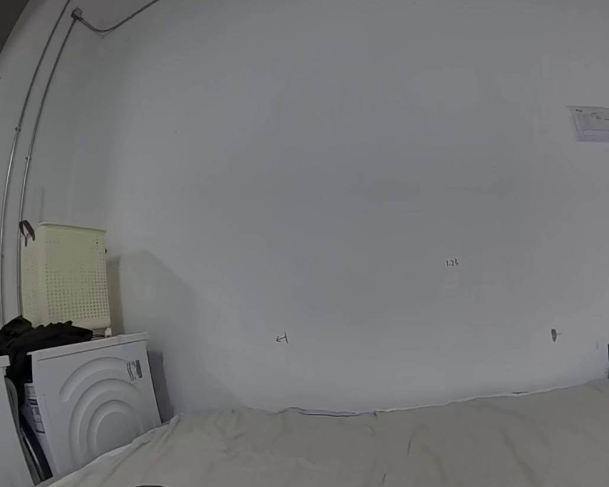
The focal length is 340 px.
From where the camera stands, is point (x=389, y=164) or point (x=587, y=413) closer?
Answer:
point (x=587, y=413)
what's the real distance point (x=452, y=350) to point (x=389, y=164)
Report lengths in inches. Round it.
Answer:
27
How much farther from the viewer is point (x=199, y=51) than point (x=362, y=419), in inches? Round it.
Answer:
30
